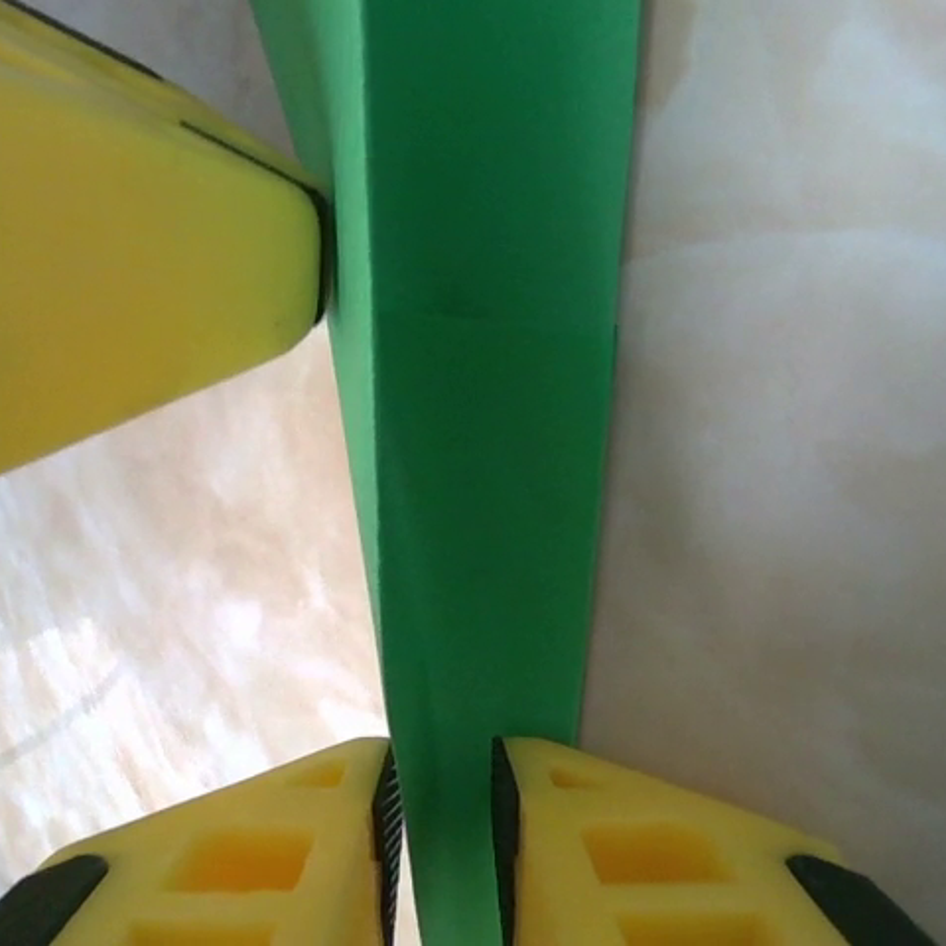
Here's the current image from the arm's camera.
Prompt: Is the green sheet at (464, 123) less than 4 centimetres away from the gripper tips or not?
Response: Nope

